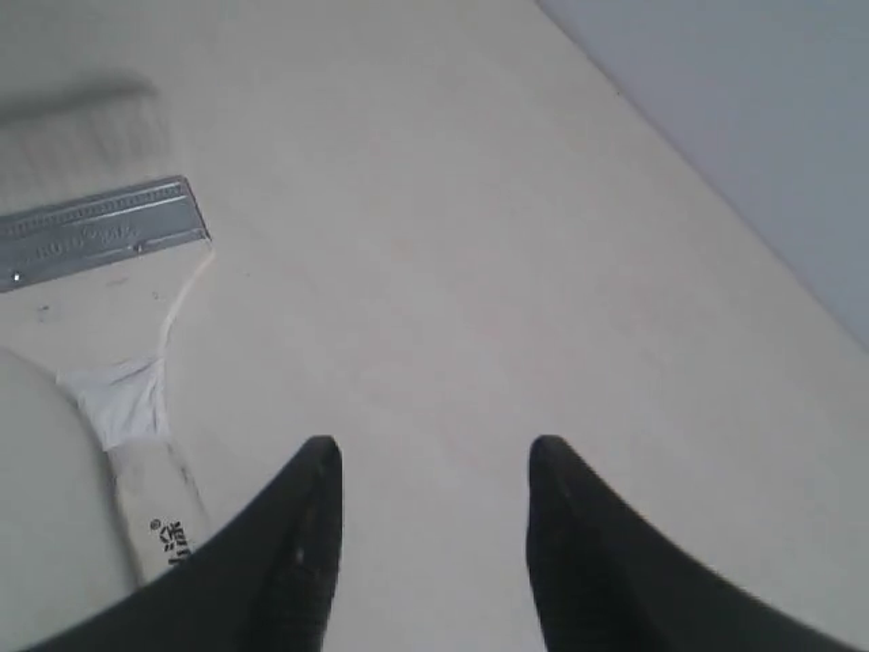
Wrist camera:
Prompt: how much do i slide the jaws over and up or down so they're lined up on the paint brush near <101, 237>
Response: left 12.2 centimeters and up 0.8 centimeters

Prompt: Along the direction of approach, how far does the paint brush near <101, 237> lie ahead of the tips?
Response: approx. 14.1 centimeters

